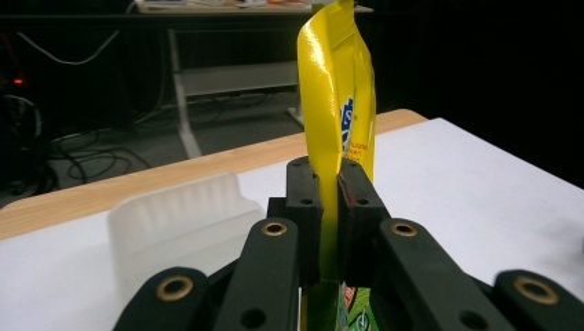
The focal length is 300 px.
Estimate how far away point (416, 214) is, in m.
0.416
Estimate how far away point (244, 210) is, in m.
0.343
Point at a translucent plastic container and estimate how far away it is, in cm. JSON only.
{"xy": [181, 225], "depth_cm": 31.5}
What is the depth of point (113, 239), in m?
0.245
